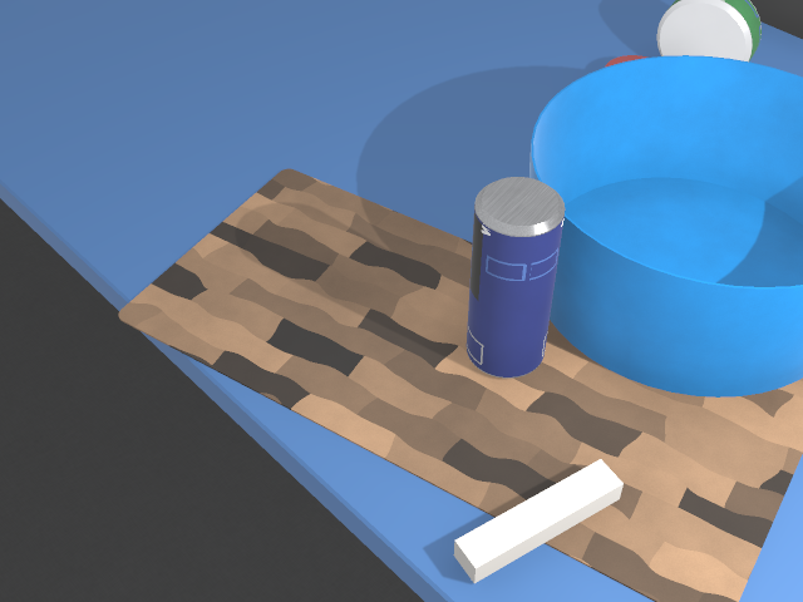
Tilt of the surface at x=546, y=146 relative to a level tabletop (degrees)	86°
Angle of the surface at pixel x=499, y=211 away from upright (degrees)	90°
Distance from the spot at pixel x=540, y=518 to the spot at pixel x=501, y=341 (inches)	4.7 inches
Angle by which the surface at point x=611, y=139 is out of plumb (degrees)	6°
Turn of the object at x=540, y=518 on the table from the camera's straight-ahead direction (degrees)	59°
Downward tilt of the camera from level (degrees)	46°
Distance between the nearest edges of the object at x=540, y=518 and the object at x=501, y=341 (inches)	3.3 inches
